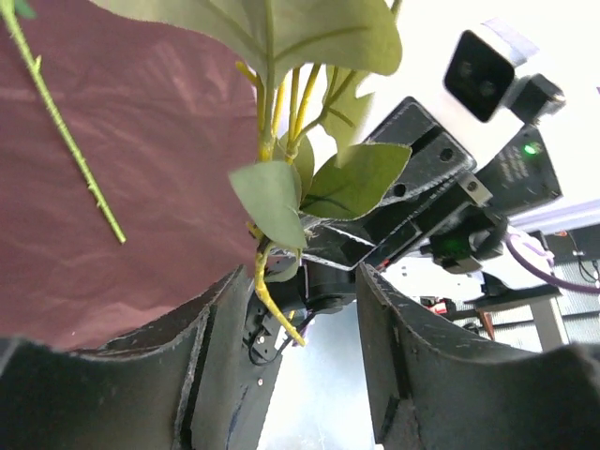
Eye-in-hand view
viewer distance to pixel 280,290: 53.3 cm
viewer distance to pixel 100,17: 42.6 cm
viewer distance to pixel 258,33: 10.3 cm
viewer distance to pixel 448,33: 52.3 cm
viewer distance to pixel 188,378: 7.5 cm
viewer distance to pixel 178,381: 6.9 cm
